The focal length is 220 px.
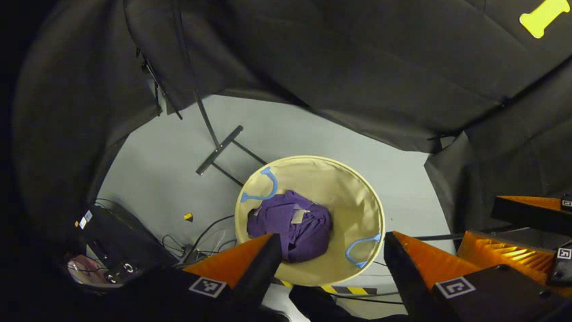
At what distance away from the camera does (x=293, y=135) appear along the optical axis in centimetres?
111.3

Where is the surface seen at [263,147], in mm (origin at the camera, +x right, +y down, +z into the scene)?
(-116, -79, 1112)

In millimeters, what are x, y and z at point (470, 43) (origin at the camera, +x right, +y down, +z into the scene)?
(563, -417, 397)

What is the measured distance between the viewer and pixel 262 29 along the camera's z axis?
2.113ft

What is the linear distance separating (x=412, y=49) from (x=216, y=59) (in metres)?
0.81

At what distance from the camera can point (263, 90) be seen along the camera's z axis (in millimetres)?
1052

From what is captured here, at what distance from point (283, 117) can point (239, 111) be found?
256mm

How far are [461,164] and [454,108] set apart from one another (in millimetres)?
320

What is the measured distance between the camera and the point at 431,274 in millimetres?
74

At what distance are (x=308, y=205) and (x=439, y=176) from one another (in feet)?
2.42

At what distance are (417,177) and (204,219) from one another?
109.9 centimetres

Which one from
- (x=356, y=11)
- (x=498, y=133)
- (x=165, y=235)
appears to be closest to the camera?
(x=356, y=11)

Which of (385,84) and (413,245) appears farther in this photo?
(385,84)

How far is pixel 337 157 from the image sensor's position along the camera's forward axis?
3.435ft

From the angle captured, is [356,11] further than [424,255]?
Yes

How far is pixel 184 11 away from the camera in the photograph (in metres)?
0.60

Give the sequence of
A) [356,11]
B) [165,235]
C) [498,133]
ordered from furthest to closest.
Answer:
[165,235] → [498,133] → [356,11]

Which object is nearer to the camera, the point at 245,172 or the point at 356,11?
the point at 356,11

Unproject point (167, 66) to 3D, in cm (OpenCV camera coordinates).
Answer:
(-61.3, -48.6, 86.1)

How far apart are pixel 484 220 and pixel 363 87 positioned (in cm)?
85.0

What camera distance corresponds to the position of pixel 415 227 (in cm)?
81.7

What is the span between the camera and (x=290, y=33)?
63.0 cm

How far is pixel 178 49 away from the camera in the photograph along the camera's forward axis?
79.2 cm
